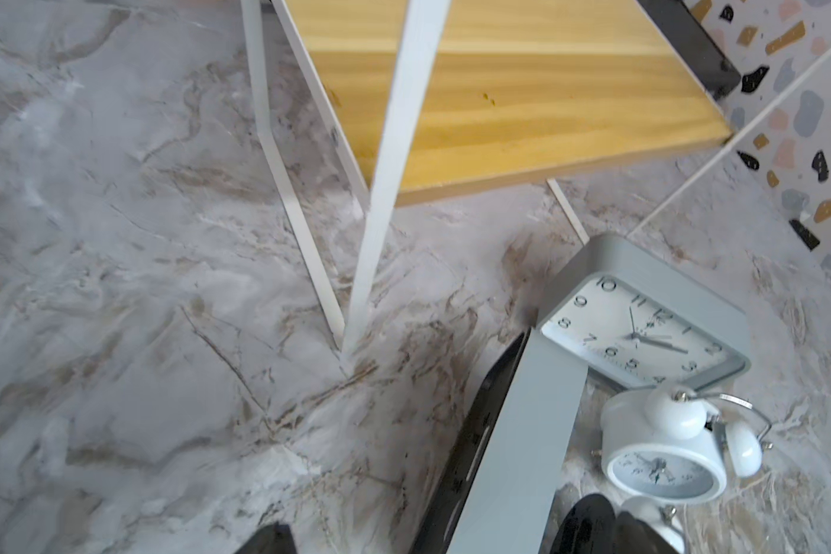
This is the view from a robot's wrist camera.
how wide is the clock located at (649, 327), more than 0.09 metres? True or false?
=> true
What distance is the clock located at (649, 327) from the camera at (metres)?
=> 0.309
